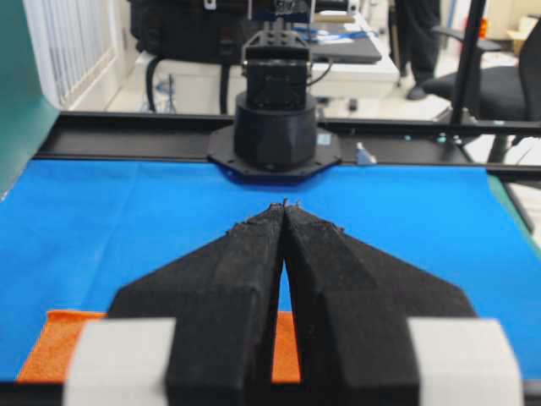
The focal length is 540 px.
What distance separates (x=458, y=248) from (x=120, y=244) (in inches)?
14.04

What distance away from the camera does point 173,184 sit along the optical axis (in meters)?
0.674

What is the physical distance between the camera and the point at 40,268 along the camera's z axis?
52.9 cm

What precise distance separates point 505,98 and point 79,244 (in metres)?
1.637

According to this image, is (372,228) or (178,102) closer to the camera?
(372,228)

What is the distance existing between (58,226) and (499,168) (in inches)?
22.59

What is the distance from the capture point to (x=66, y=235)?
57.8cm

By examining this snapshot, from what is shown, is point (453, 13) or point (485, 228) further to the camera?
point (453, 13)

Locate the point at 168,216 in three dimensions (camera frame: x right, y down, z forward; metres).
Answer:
(-0.105, 0.019, 0.611)

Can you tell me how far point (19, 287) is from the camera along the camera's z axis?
0.504 m

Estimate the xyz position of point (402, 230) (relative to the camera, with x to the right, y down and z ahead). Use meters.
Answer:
(0.158, 0.034, 0.598)

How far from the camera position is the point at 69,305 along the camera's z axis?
0.485 metres

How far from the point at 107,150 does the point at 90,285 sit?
296 millimetres

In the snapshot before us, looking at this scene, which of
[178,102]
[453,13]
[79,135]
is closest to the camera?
[79,135]

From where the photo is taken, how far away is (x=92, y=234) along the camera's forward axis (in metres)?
0.578

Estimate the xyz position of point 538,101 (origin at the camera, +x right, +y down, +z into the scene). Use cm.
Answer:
(82.8, -29.2, 159.7)

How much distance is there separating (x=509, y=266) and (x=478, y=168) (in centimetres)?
21.9

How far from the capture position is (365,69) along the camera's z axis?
53.81 inches

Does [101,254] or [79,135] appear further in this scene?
[79,135]

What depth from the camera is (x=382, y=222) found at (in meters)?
0.611

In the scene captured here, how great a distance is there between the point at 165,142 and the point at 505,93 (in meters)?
1.443

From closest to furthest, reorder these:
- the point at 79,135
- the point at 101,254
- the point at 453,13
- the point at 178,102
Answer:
the point at 101,254 < the point at 79,135 < the point at 178,102 < the point at 453,13

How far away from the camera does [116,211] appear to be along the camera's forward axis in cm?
62.0
